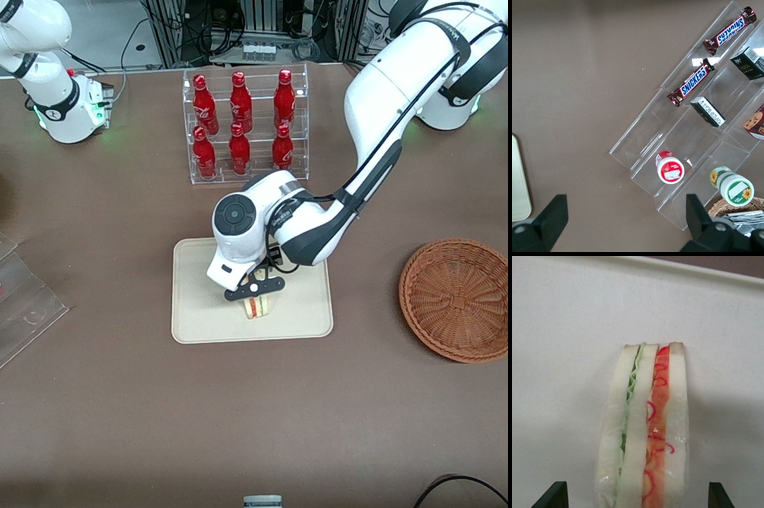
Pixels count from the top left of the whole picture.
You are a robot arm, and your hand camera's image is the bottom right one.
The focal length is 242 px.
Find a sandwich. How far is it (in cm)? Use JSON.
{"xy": [644, 455], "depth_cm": 12.8}
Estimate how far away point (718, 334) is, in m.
0.187
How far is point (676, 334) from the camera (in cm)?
18.8
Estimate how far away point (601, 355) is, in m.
0.194
